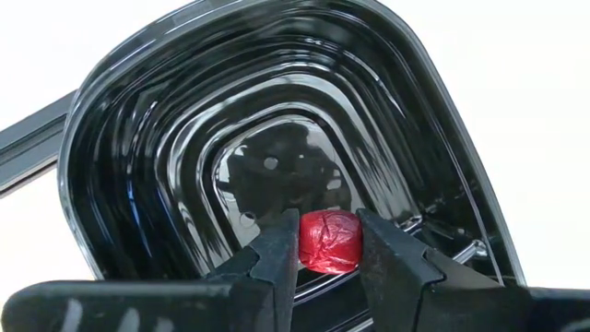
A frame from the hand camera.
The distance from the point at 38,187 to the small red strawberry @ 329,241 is 15 centimeters.
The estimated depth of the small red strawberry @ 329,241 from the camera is 9 centimeters.
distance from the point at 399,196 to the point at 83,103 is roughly 15 centimeters
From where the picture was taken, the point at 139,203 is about 13 centimeters away.
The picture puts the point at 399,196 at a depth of 16 centimeters.
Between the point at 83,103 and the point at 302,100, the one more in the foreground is the point at 83,103.
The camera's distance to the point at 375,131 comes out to 15 centimeters.
